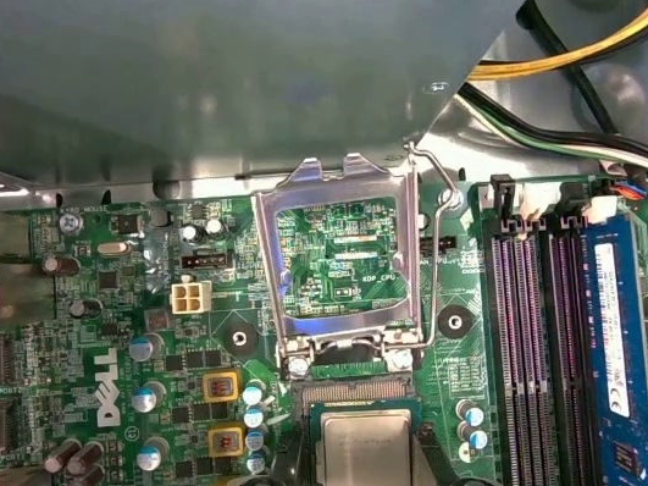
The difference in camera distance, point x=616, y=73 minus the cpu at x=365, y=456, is 3.1 centimeters.
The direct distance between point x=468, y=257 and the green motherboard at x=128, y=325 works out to 12.0 centimeters.
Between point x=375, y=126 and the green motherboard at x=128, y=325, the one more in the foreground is point x=375, y=126.
